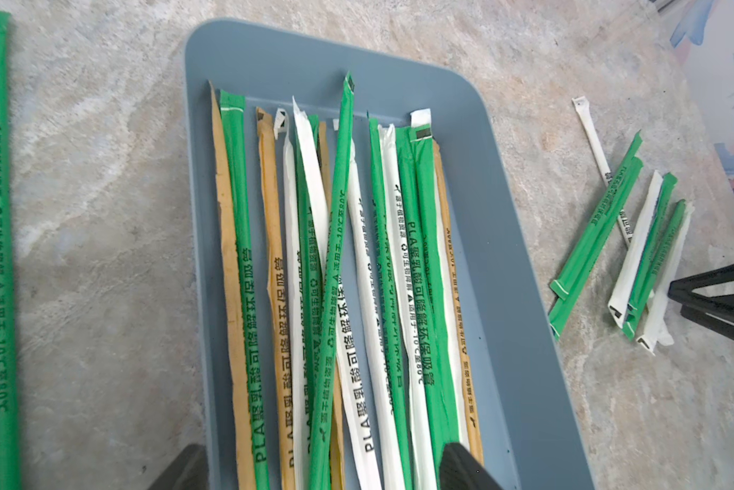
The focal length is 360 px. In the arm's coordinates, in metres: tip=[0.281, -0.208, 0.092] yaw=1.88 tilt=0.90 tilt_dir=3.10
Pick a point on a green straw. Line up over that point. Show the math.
Green straw: at (233, 103)
Spot straight below the gripper: (263, 432)
Error right in the picture: about -0.027 m
Error up in the picture: about 0.155 m
Picture right, in the arm's axes = (cos(yaw), sin(yaw)) = (cos(1.88), sin(1.88)) = (-0.304, 0.953)
Picture up, in the arm's axes = (-sin(yaw), cos(yaw)) = (-0.953, -0.304)
Move = error right * picture right + error up * picture up = -0.027 * (-0.304, 0.953) + 0.155 * (-0.953, -0.304) = (-0.140, -0.073) m
New position = tip + move = (0.281, -0.208) + (-0.140, -0.073) = (0.141, -0.281) m
Distance to move = sqrt((-0.140)^2 + (-0.073)^2) = 0.158 m
Lined up before moving (within 0.02 m)? 0.158 >= 0.02, so no
